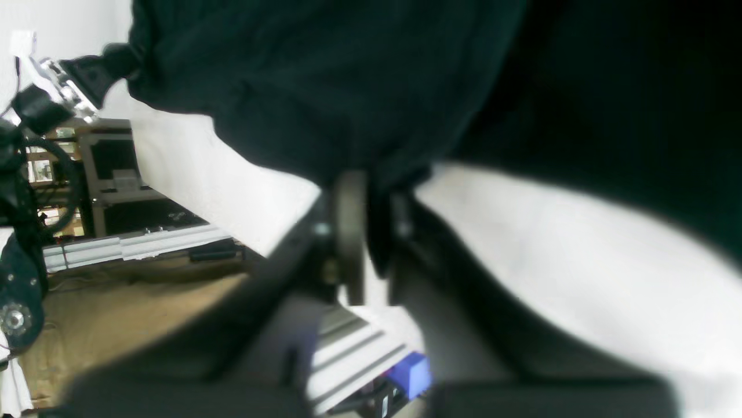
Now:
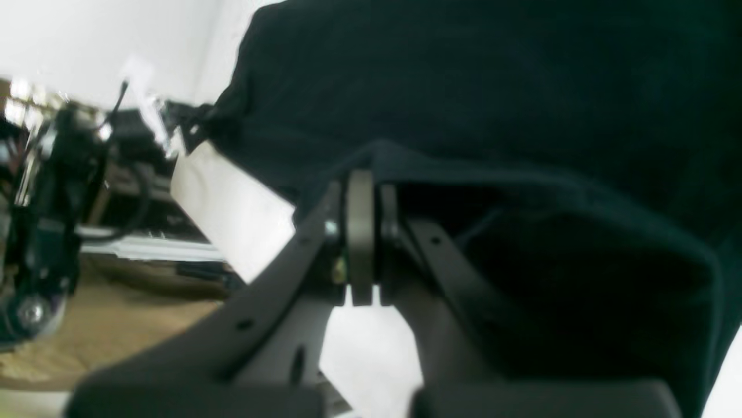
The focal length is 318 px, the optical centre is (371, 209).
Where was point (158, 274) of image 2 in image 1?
[175, 265]
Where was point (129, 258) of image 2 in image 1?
[137, 258]
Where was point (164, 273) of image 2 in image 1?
[180, 263]
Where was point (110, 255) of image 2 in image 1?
[117, 260]
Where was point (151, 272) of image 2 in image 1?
[167, 266]
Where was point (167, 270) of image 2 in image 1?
[182, 260]
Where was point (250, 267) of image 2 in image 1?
[222, 215]
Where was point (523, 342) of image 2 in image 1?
on the gripper
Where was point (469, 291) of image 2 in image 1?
on the gripper
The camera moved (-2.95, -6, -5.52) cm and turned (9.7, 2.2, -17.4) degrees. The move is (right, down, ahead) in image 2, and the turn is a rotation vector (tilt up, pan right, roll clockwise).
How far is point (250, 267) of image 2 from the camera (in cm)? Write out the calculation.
Match in image 1: (222, 215)
Lens distortion: small
With the camera's turn undone = (222, 215) rotated by (-9.7, -2.2, 17.4) degrees = (203, 221)
Disparity in x = 203 − 250 = -47 px
Pixels from centre = 203 − 371 = -168 px
Depth = (focal length × move right − pixels from centre × move ahead) ÷ disparity = (318 × (-2.95) − (-168) × (-5.52)) ÷ (-47) = (-938.1 − 927.36) ÷ (-47) = -1865.46 ÷ (-47) = 39.7 cm
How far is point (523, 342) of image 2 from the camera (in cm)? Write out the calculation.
Match in image 1: it moves with the camera, so can't triangulate
Estimated depth ≈ 5.3 cm
